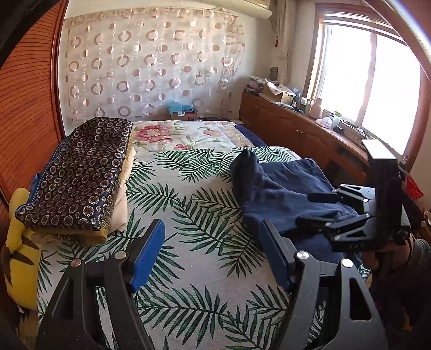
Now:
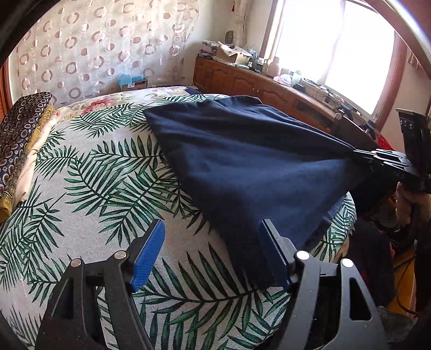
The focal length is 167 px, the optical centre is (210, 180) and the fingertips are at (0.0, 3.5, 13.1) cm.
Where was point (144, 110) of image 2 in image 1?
[228, 160]
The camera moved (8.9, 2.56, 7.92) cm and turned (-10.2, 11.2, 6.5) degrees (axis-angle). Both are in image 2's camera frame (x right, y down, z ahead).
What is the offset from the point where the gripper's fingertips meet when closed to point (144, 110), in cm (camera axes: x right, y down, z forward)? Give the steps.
In image 1: (228, 160)
Lens distortion: too large to triangulate
Depth by eye ≈ 27.6 cm
Right of the camera ≈ -12.4 cm
Down from the camera ≈ -13.2 cm
From the fingertips = (right, down, depth) - fingertips = (-12.4, -13.2, 27.6) - (0.0, 3.5, 13.1) = (-12.4, -16.7, 14.5) cm
Would closing now pinch that exact spot? no
